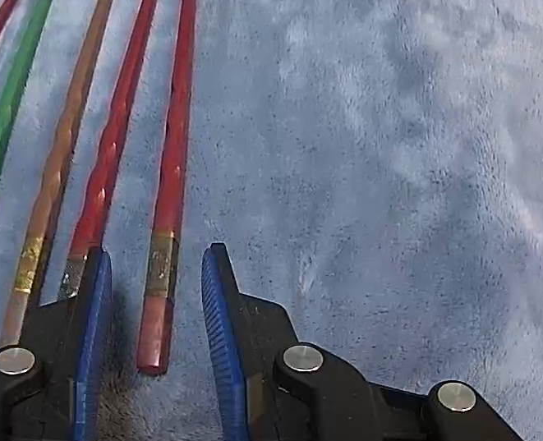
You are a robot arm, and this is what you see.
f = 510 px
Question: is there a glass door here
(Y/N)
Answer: N.

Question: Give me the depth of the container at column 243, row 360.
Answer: I'd need a view that shows the container, and this one doesn't.

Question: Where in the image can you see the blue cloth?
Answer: column 439, row 78

